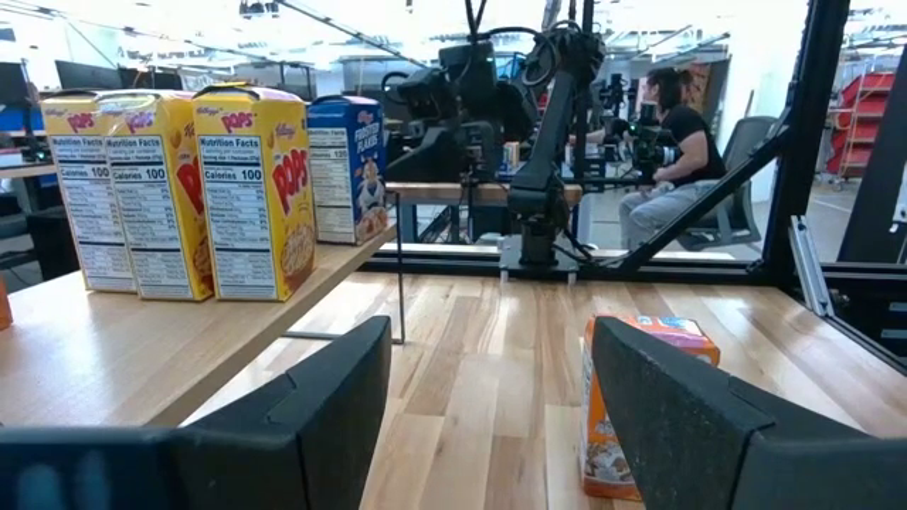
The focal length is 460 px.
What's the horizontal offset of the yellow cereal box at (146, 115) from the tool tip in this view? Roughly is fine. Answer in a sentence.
Relative to the jaws, the side-to-side position of the yellow cereal box at (146, 115) is 18 cm to the left.

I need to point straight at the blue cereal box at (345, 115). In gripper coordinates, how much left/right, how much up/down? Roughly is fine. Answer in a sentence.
Aligning the claw with the blue cereal box at (345, 115) in gripper coordinates takes 10 cm to the left and 4 cm up.

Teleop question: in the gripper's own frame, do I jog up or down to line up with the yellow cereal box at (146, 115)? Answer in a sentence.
In the tool frame, the vertical direction toward the yellow cereal box at (146, 115) is up.

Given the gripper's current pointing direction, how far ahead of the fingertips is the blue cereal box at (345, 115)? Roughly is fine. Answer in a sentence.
The axial distance from the jaws to the blue cereal box at (345, 115) is 29 cm.

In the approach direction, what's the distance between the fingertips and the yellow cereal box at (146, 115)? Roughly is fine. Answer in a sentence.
Ignoring sideways offset, the yellow cereal box at (146, 115) is ahead of the fingertips along the gripper's pointing direction by 17 cm.

